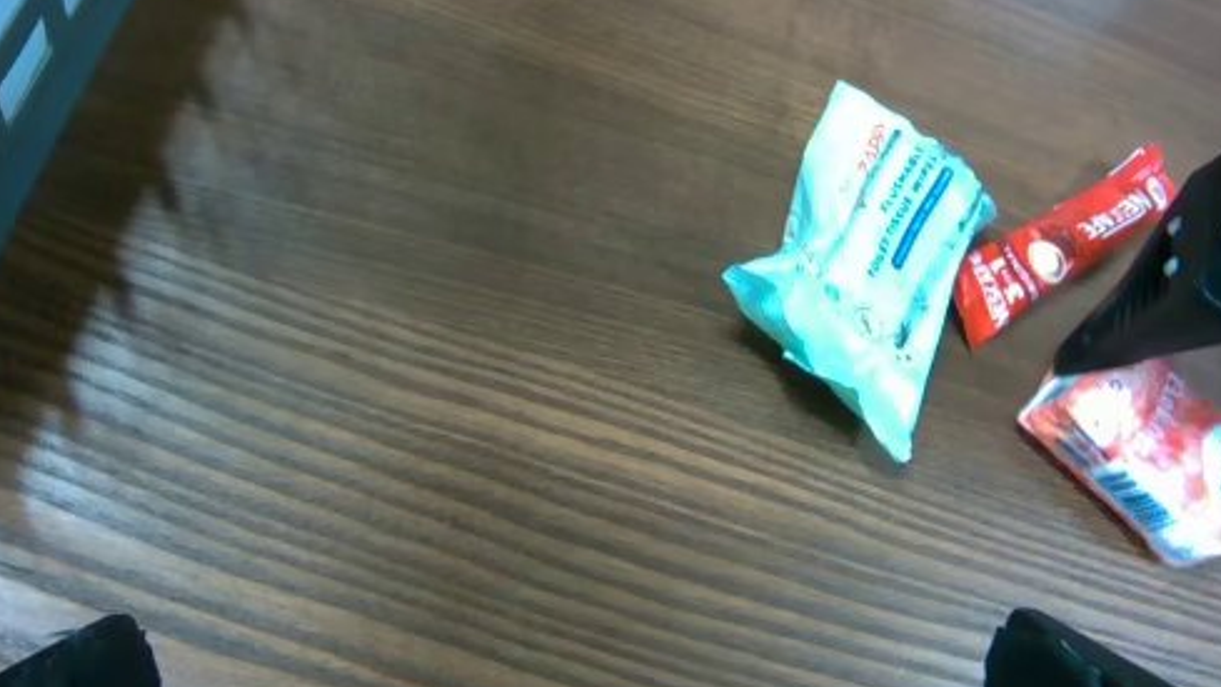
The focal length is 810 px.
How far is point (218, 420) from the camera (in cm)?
22.4
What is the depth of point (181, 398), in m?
0.224
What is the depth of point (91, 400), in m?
0.218
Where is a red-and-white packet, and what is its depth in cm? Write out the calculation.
Location: (1149, 448)
Edges: (1103, 504), (1201, 400)
Span in pixels = sqrt((1201 - 1103)**2 + (504 - 400)**2) = 143 px
Physical span ~ 5.0 cm
Distance from the camera = focal length * physical span / span in pixels = 810 * 5.0 / 143 = 28.3 cm
